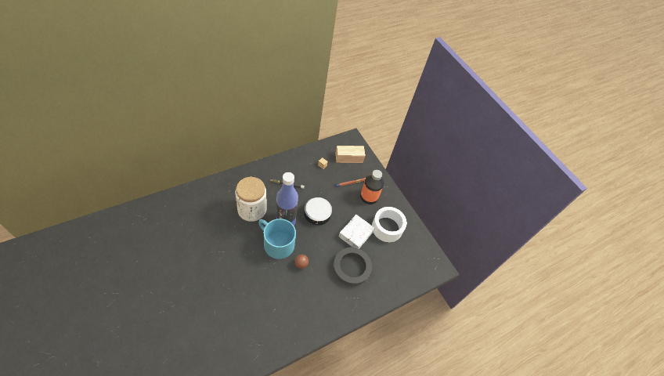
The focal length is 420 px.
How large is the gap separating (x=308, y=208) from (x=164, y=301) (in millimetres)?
471

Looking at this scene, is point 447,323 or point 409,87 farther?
point 409,87

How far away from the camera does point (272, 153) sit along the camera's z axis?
1.850 m

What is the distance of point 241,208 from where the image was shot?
1205 millimetres

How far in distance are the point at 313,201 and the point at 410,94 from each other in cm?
154.9

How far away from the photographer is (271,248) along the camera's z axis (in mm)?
1157

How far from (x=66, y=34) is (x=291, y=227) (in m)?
0.759

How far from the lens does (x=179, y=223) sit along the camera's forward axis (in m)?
1.226

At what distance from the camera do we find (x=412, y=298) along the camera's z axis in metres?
1.183

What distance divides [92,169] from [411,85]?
1.889 meters

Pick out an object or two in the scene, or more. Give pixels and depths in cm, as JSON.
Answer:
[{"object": "ball", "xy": [301, 261], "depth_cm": 116.5}, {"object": "bottle", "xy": [372, 187], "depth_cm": 127.2}, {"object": "mug", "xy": [278, 236], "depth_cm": 123.6}]

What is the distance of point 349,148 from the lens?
1413mm

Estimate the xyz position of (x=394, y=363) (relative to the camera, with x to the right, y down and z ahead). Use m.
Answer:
(0.251, 0.706, 1.677)

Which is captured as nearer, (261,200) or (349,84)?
(261,200)

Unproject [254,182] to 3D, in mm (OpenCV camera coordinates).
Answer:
(-221, -15, 1193)

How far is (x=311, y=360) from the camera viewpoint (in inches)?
64.73

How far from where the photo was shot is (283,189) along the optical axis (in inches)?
43.78

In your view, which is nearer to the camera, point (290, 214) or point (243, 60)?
point (290, 214)
